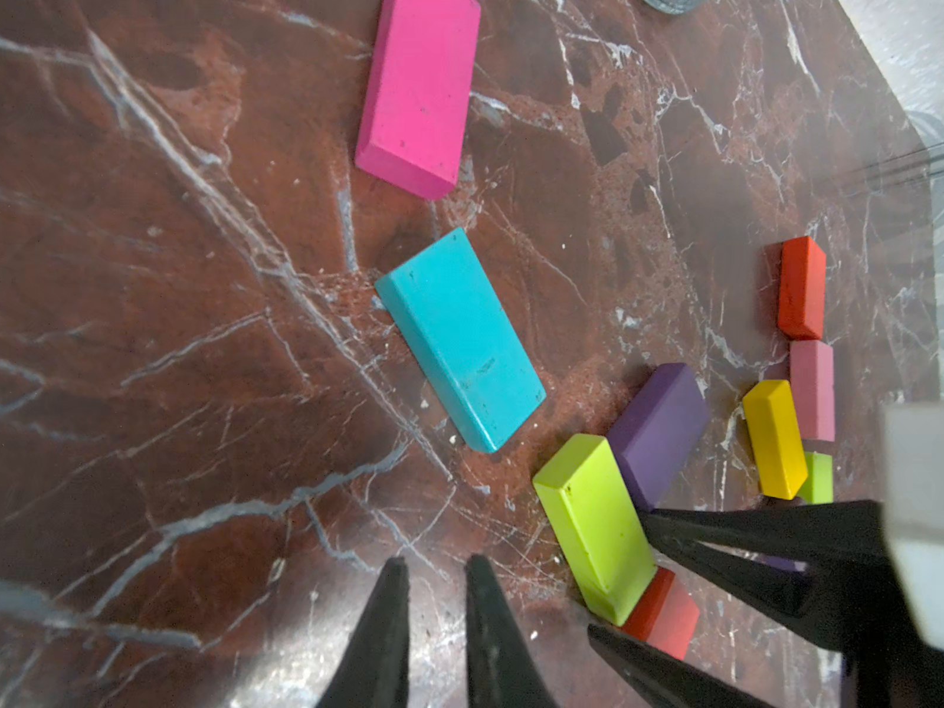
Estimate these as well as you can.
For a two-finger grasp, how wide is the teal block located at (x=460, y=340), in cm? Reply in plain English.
The breadth of the teal block located at (x=460, y=340) is about 3 centimetres.
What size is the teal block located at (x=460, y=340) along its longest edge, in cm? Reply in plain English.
A ruler laid along the teal block located at (x=460, y=340) would read about 6 centimetres.
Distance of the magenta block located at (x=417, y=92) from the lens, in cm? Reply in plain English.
Relative to the camera, the magenta block located at (x=417, y=92) sits at a depth of 12 centimetres.
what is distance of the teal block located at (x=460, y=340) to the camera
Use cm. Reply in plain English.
Measured from the camera, the teal block located at (x=460, y=340) is 12 centimetres away.
